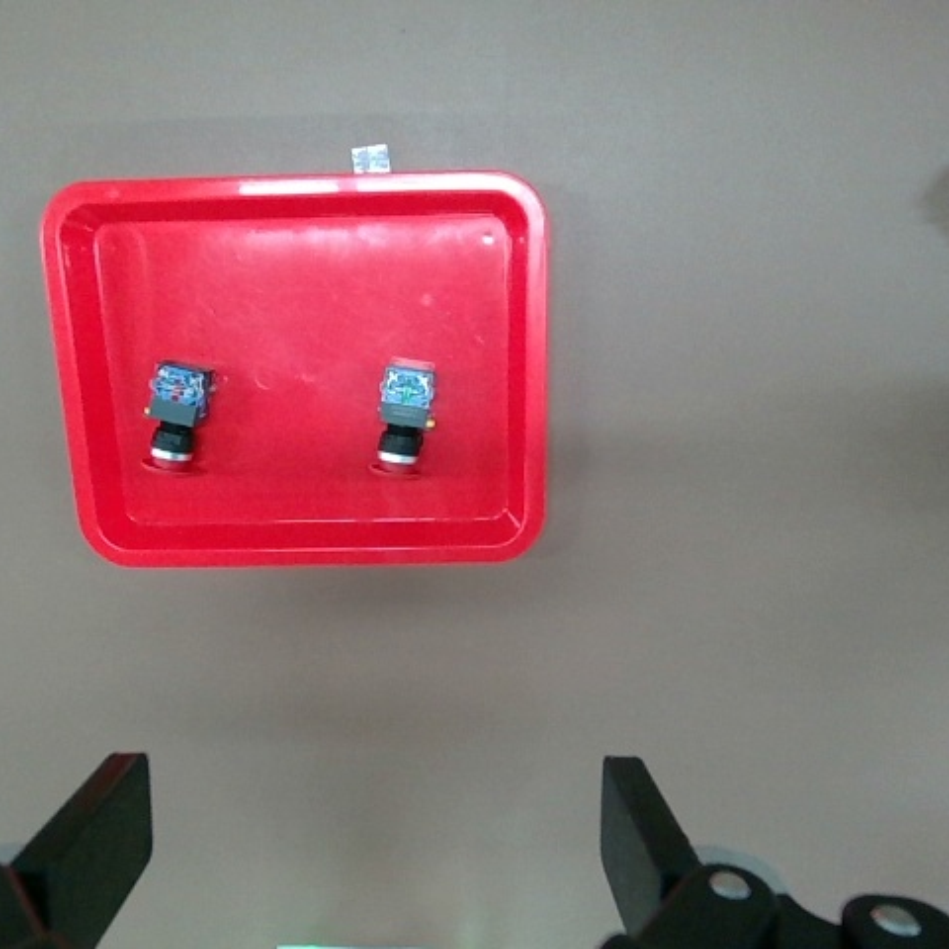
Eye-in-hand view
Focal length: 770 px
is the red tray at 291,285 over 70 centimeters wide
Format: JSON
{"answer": false}

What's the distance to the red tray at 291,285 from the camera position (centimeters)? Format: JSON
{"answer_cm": 53.2}

